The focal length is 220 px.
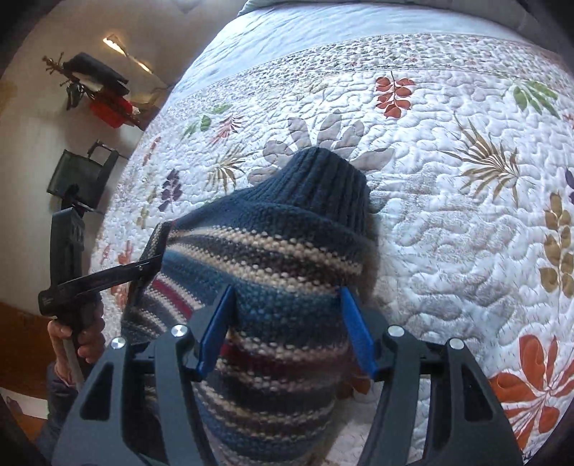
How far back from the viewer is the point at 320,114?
0.255 meters

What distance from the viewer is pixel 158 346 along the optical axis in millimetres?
63

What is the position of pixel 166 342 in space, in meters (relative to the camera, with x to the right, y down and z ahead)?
(-0.046, 0.040, 0.066)

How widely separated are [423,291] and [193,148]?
0.434 meters

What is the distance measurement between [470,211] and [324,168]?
128 mm

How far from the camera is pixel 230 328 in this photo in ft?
0.353

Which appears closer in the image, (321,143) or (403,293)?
(403,293)

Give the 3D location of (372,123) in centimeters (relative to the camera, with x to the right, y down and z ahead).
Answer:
(9.4, -12.7, 21.2)

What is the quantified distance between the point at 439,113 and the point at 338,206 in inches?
7.25

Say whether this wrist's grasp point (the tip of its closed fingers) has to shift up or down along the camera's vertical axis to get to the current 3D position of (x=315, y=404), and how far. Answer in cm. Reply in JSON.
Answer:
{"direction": "down", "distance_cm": 6.7}

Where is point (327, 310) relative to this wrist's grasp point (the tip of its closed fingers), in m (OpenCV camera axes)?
(0.020, 0.004, -0.016)

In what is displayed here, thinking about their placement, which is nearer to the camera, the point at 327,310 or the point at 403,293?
the point at 327,310

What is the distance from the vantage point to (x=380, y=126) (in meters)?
0.205

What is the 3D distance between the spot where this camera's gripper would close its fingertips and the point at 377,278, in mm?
74

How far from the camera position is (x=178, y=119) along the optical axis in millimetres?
505

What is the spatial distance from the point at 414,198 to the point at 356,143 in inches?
3.53

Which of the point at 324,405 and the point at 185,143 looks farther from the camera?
the point at 185,143

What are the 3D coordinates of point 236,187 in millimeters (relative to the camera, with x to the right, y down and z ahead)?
(-67, -63, 275)

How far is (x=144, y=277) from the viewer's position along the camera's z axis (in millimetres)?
200

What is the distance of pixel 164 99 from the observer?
65.89 inches

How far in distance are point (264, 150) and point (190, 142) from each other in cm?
22.5

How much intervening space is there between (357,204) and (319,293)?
0.074 meters

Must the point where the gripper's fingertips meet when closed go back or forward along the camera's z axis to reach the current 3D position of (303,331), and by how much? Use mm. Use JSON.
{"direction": "back", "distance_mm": 23}

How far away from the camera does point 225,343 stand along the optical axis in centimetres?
10.6

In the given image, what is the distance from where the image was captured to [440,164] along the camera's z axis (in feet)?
0.524

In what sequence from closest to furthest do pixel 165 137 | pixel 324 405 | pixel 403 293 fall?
pixel 324 405
pixel 403 293
pixel 165 137

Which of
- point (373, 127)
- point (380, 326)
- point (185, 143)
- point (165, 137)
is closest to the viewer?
point (380, 326)
